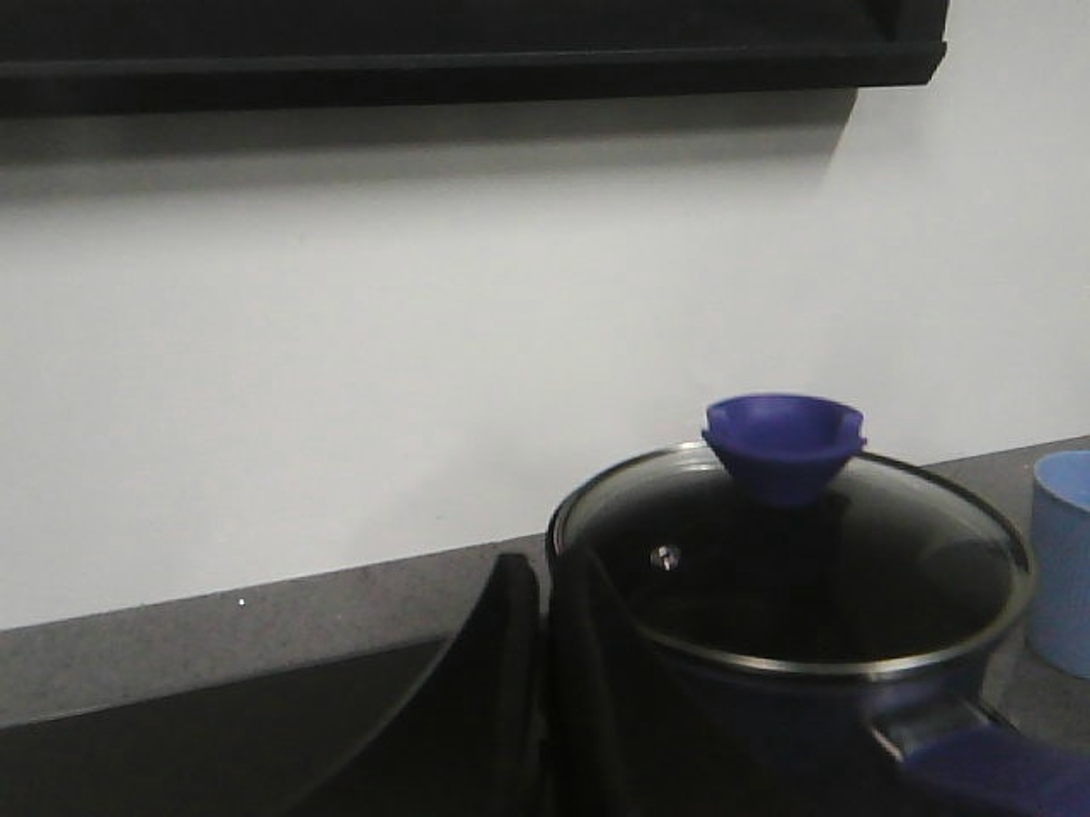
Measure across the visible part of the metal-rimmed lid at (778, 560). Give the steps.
Real span ≈ 16.4 cm
Edges: (550, 545), (1034, 578)
Apparent span = √((1034 - 550)² + (578 - 545)²) = 485 px
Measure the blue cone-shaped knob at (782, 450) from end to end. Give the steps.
Real span ≈ 4.8 cm
Edges: (714, 450), (860, 450)
Apparent span = 860 - 714 = 146 px
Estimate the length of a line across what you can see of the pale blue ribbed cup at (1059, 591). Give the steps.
Real span ≈ 11.8 cm
Edges: (1059, 453), (1059, 668)
Apparent span = 668 - 453 = 215 px
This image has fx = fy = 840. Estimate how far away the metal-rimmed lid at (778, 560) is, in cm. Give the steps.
Distance = focal length × real span / apparent span = 840 × 16.4 / 485 = 28.4 cm
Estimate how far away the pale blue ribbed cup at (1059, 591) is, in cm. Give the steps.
Distance = focal length × real span / apparent span = 840 × 11.8 / 215 = 46.1 cm
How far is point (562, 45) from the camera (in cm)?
44.3
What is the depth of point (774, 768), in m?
0.263
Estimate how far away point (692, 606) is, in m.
0.283
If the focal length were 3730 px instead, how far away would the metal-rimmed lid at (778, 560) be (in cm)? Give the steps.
Distance = focal length × real span / apparent span = 3730 × 16.4 / 485 = 126.1 cm
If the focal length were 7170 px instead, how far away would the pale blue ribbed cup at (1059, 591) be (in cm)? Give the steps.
Distance = focal length × real span / apparent span = 7170 × 11.8 / 215 = 393.5 cm
